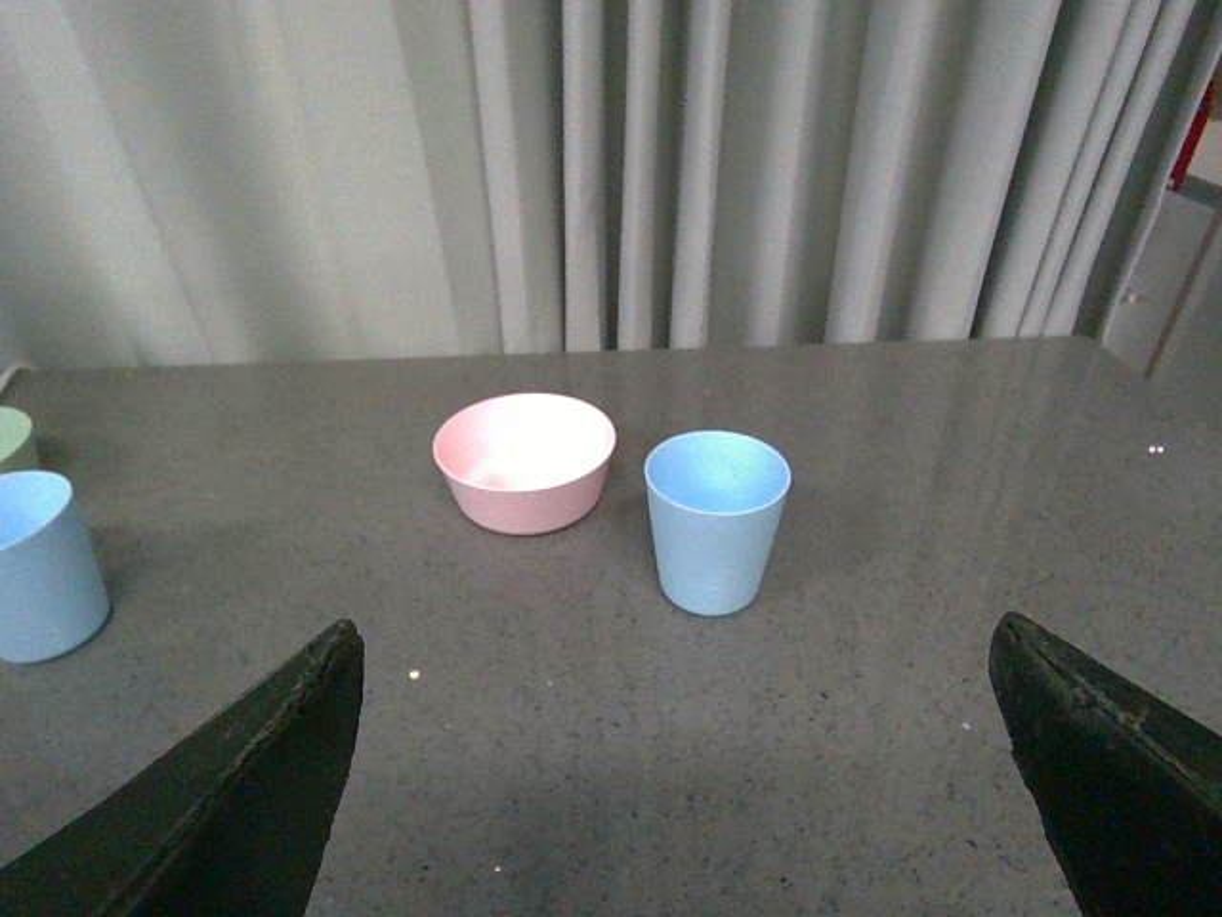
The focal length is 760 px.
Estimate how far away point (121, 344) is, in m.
0.727
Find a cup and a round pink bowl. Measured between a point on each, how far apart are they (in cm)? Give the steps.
Cup: pixel (718, 486), depth: about 44.8 cm
Round pink bowl: pixel (524, 457), depth: about 56.1 cm
Offset across the image: about 12.9 cm
Depth offset = 56.1 - 44.8 = 11.3 cm
Total distance = sqrt(offset across the image^2 + depth offset^2) = sqrt(12.9^2 + 11.3^2) = 17.1 cm
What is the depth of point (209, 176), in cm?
64.3
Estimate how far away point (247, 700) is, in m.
0.080
